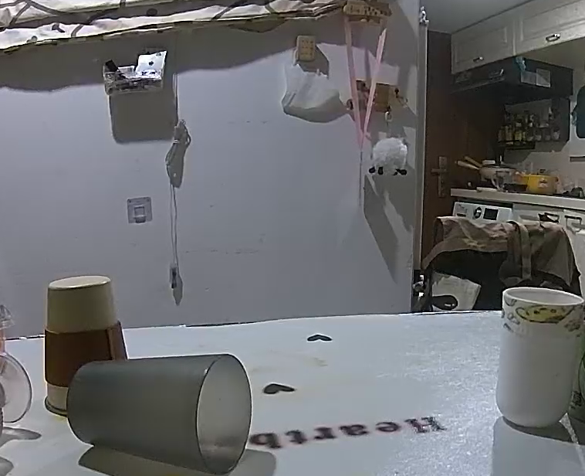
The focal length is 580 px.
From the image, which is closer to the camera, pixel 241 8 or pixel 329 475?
pixel 329 475

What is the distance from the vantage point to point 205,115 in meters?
1.301

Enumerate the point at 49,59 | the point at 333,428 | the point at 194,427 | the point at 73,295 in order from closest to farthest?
the point at 194,427 < the point at 333,428 < the point at 73,295 < the point at 49,59

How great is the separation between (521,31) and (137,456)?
3.048 m

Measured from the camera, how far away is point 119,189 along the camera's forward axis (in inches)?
50.40

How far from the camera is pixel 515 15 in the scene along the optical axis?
111.72 inches

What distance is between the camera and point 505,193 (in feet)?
9.626

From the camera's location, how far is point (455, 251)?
4.643ft

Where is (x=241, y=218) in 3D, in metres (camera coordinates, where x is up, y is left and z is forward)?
(0.047, 0.118, 1.338)

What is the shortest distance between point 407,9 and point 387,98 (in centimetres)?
24.7

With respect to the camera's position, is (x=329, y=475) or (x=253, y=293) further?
(x=253, y=293)

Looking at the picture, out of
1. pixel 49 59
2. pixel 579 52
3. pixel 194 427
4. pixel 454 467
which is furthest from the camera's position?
pixel 579 52

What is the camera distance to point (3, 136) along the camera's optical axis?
1.215m

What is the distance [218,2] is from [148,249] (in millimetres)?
588

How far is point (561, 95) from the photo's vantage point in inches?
119.41

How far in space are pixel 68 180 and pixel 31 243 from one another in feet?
0.548

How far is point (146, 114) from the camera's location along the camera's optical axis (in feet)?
4.185

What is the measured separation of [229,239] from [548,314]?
1009 millimetres

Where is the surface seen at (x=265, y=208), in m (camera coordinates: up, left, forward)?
(0.070, 0.062, 1.345)

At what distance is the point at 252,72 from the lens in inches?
51.56

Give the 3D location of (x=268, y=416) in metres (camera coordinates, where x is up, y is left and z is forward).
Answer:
(-0.139, 0.020, 0.440)

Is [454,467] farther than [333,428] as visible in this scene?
No

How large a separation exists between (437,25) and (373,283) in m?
2.607
